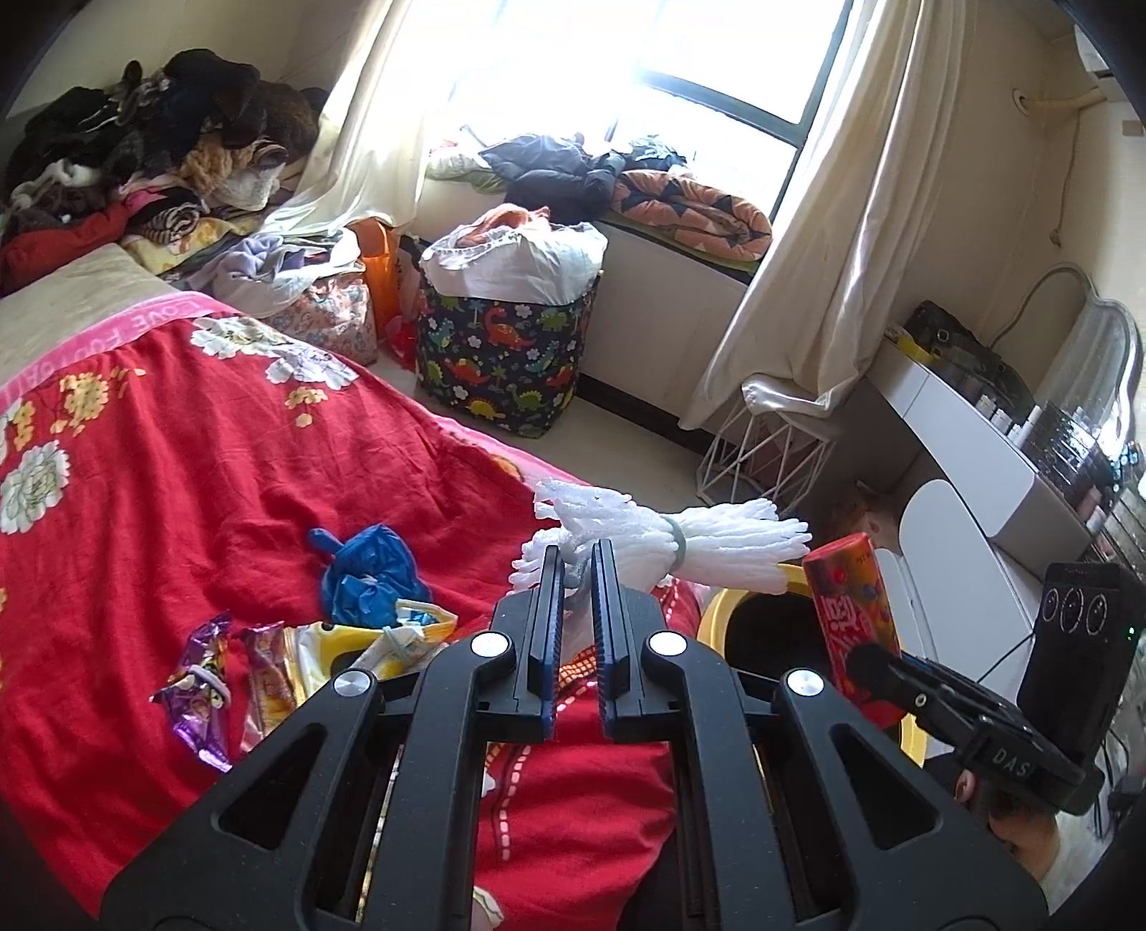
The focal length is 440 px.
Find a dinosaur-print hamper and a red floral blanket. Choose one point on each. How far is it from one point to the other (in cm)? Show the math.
Dinosaur-print hamper: pixel (495, 360), depth ≈ 115.9 cm
Red floral blanket: pixel (205, 454), depth ≈ 26.5 cm
Difference in the image plane ≈ 27.0 cm
Depth difference = 115.9 - 26.5 = 89.4 cm
Distance = √(difference in the image plane² + depth difference²) = √(27.0² + 89.4²) = 93.4 cm
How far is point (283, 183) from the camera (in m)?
1.101
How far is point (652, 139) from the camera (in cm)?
131.8
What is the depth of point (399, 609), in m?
0.238
